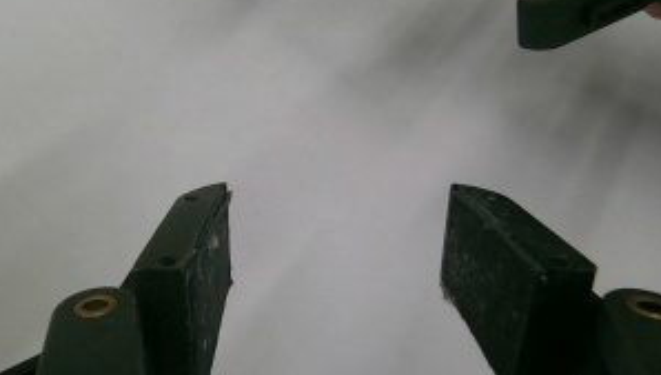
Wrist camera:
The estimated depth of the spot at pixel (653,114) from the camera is 0.291m.
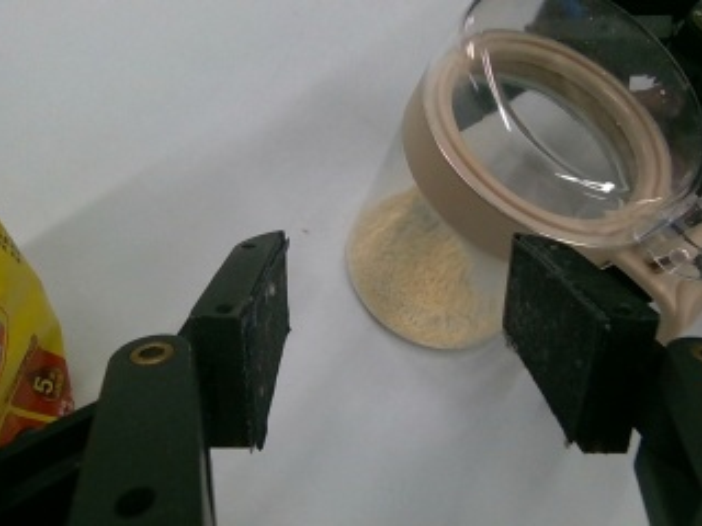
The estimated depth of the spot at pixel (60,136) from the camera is 0.201m.
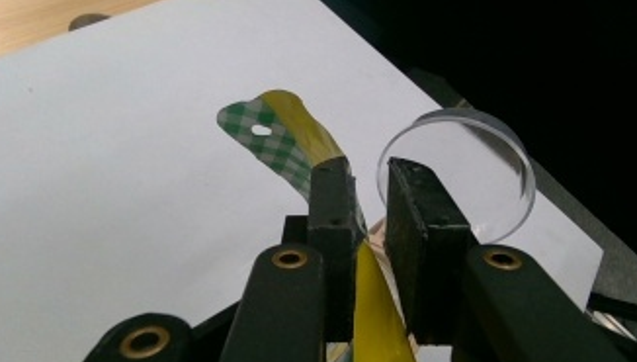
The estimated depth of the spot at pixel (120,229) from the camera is 0.292m.
